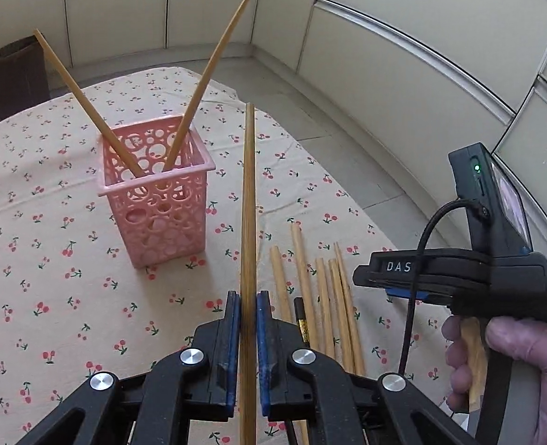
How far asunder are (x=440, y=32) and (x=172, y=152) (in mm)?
682

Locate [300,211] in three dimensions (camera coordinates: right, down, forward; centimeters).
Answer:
(3.0, -1.1, 31.2)

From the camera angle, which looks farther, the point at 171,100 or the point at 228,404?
the point at 171,100

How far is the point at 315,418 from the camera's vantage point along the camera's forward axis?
0.199ft

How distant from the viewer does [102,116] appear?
34.9 cm

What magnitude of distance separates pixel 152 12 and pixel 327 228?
112.1 centimetres

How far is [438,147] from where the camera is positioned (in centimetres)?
62.7

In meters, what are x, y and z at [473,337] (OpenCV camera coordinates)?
(0.122, 0.067, 0.133)

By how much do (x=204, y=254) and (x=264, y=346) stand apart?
18.2 cm

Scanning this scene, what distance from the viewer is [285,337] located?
9.2 cm

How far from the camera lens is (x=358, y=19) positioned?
0.671 m

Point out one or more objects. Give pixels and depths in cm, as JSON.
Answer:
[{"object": "cherry-print tablecloth", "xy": [16, 280], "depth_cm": 18.9}, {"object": "pink plastic basket", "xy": [159, 200], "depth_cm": 18.3}]

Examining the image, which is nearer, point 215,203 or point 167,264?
point 167,264

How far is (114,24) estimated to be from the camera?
796mm

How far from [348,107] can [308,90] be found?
24.8 centimetres

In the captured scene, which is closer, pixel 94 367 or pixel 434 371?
pixel 94 367

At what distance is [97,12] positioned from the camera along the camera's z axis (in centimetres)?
71.4

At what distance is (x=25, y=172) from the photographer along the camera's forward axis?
260mm
